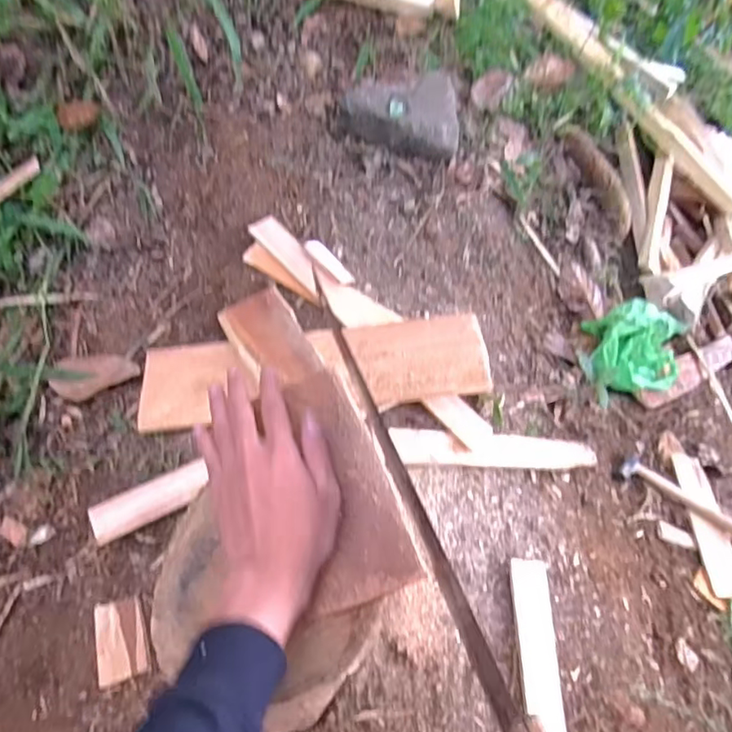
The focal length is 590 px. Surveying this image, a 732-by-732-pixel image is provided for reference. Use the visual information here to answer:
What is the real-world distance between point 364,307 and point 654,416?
0.52 m

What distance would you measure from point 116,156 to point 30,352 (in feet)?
0.92

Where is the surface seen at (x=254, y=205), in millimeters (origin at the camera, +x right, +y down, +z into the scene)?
(-149, -214, 793)

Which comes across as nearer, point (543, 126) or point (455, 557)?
point (455, 557)

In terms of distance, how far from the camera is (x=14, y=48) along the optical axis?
0.81 metres

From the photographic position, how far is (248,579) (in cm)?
39.2

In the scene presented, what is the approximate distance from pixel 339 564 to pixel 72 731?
32.5 cm

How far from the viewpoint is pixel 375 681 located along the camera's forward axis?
0.56 m

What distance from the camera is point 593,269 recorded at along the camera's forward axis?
101.9 cm

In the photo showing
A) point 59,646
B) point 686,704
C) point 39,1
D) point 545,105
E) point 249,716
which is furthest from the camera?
point 545,105

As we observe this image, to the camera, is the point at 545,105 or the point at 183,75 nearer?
the point at 183,75

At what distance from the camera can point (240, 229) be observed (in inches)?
30.70

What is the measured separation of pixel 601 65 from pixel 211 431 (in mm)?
996

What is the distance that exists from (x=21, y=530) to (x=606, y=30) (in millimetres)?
1169

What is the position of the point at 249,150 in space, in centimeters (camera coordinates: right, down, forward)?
(-15.8, -29.4, 81.1)

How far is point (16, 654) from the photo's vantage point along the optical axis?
1.963 ft

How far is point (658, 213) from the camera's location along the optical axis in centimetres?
112.2

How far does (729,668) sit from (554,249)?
2.120 feet

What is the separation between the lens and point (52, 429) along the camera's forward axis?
705mm

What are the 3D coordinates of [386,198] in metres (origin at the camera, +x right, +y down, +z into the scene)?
(0.029, -0.238, 0.843)

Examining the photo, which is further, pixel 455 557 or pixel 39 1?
pixel 39 1

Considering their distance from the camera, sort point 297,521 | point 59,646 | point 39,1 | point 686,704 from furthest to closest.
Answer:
1. point 39,1
2. point 686,704
3. point 59,646
4. point 297,521

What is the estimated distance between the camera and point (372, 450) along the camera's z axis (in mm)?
492
